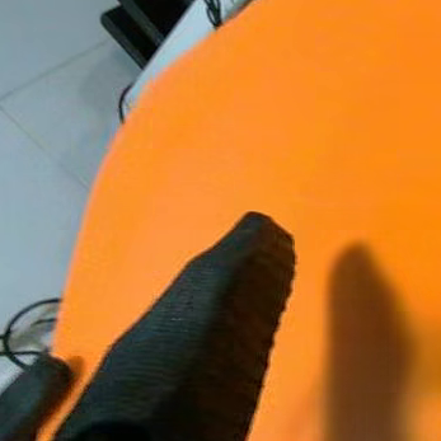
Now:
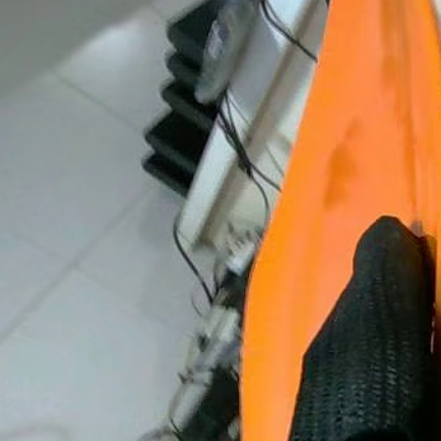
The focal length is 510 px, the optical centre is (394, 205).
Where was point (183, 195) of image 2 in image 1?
[139, 63]
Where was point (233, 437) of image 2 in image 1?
hidden
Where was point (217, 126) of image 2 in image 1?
out of view
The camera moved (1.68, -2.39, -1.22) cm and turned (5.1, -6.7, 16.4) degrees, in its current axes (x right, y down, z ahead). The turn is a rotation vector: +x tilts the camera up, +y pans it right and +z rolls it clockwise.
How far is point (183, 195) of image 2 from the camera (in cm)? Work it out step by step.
Match in image 1: (139, 63)
Lens distortion: small
With the camera's turn undone = (139, 63) rotated by (-5.1, 6.7, -16.4) degrees = (191, 180)
Shift in y = 180 - 195 = -15 px
Pixels from centre = 180 - 205 = -25 px
Depth = (focal length × move down - pixels from centre × move ahead) / shift = (510 × (-2.39) - (-25) × (-1.22)) / (-15) = (-1218.9 - 30.5) / (-15) = -1249.4 / (-15) = 83.3 cm
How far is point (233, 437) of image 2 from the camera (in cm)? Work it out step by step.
Match in image 1: hidden, so can't triangulate
Depth ≈ 55.4 cm
